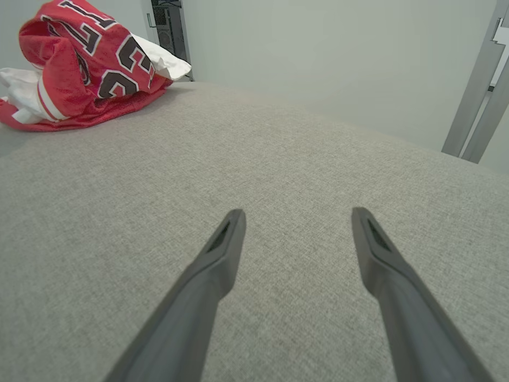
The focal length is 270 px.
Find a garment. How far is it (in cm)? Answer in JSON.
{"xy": [82, 66], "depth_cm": 29.2}
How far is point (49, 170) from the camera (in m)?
0.236
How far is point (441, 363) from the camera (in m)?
0.053
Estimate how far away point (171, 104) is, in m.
0.384
